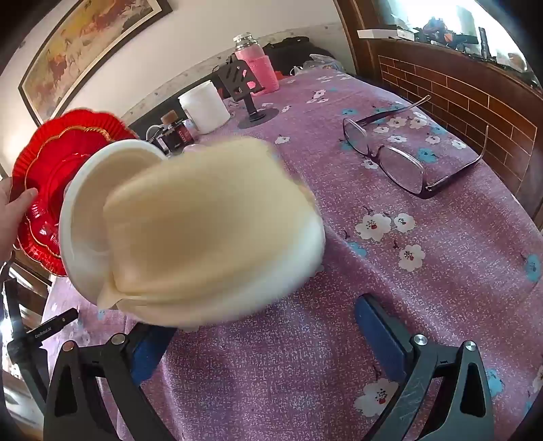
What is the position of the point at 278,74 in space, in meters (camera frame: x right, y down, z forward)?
(0.052, -0.834, 0.853)

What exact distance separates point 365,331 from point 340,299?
0.030 meters

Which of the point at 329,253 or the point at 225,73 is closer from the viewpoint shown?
the point at 329,253

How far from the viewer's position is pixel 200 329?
0.139 meters

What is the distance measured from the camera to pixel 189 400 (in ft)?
0.339

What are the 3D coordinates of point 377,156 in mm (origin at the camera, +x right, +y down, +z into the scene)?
(102, -73, 167)

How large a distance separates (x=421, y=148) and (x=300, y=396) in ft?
0.772

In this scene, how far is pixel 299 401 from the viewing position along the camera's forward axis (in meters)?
0.088

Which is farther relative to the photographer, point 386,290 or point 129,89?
point 129,89

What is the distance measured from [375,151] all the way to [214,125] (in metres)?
0.349

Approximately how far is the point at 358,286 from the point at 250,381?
0.089 meters

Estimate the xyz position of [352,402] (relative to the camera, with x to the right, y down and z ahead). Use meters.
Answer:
(0.046, 0.091, 0.078)

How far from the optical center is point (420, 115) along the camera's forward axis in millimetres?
182

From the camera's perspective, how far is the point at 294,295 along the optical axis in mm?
131

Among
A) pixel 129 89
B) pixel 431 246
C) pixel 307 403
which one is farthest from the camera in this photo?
pixel 129 89

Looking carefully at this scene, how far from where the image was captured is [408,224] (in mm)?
130

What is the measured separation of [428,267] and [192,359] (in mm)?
177

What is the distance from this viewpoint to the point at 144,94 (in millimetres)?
1240

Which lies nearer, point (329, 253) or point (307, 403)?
point (307, 403)

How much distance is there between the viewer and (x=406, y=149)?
16.5 cm

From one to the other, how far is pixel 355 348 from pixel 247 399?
72 millimetres

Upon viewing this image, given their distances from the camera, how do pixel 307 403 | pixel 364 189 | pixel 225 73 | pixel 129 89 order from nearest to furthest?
pixel 307 403 → pixel 364 189 → pixel 225 73 → pixel 129 89

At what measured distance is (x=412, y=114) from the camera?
18.8 cm
